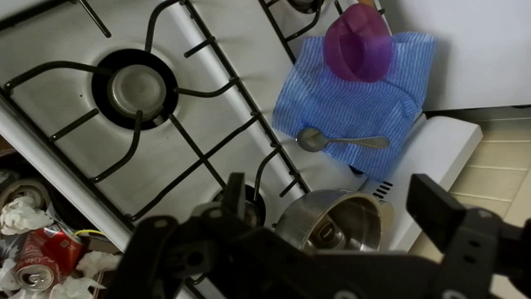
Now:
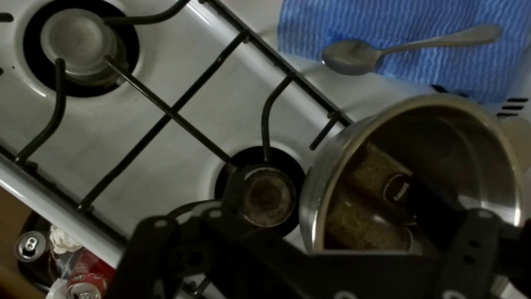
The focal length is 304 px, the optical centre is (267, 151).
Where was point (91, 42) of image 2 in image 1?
[151, 93]
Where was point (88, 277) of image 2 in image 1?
[43, 260]
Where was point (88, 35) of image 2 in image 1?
[149, 87]
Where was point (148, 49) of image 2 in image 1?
[184, 103]
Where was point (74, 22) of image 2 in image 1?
[140, 75]
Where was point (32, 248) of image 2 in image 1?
out of view
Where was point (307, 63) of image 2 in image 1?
[285, 137]
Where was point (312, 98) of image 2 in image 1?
[282, 159]
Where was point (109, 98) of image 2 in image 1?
[149, 133]
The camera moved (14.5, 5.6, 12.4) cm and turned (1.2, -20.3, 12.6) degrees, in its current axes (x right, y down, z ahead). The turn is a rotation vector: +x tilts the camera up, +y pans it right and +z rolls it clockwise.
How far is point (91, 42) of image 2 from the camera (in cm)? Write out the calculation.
Same point in image 1: (151, 93)
Lens distortion: small
Without the rotation = (151, 93) rotated by (-1.2, 20.3, -12.6) degrees = (255, 117)
Disparity in x = 255 - 91 = 164 px
Pixels from centre = 255 - 267 = -12 px
Depth = (focal length × move right - pixels from centre × move ahead) / disparity = (304 × 14.5 - (-12) × 12.4) / 164 = (4408 - (-148.8)) / 164 = 4556.8 / 164 = 27.8 cm
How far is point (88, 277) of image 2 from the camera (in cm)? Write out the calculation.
Same point in image 1: (43, 260)
Lens distortion: small
Without the rotation = (43, 260) rotated by (-1.2, 20.3, -12.6) degrees = (201, 279)
Disparity in x = 201 - 88 = 113 px
Pixels from centre = 201 - 267 = -66 px
Depth = (focal length × move right - pixels from centre × move ahead) / disparity = (304 × 14.5 - (-66) × 12.4) / 113 = (4408 - (-818.4)) / 113 = 5226.4 / 113 = 46.3 cm
